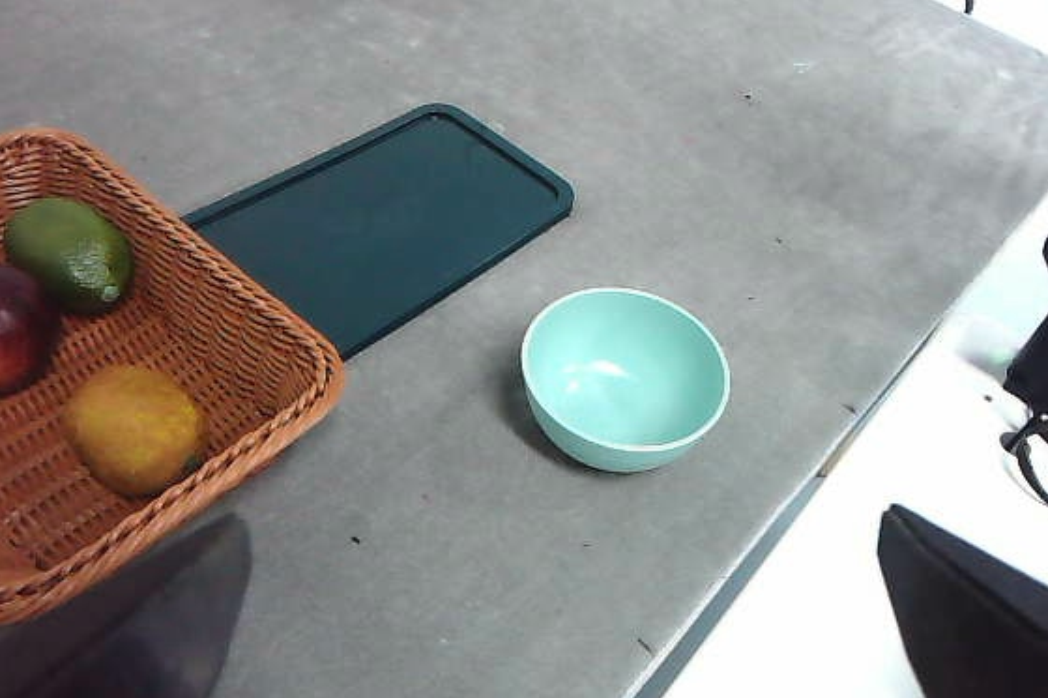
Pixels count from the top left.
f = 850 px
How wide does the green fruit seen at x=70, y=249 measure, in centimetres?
roughly 5.0 cm
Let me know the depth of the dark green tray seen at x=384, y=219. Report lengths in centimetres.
60.7 cm or so.
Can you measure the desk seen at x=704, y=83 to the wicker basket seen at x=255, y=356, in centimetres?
About 50.8 cm.
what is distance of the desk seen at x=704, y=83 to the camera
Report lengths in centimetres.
It's roughly 79.8 cm from the lens.
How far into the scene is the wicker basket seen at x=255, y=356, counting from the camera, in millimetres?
469 mm or so.
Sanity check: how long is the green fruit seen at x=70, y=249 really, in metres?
Approximately 0.074 m.
